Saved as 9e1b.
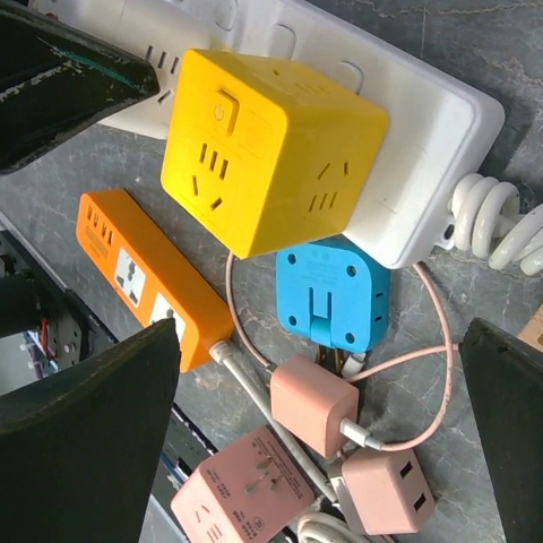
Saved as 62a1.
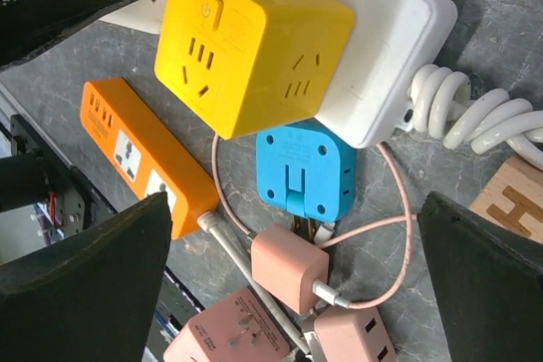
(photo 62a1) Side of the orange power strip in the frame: left.
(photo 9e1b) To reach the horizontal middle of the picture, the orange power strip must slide right.
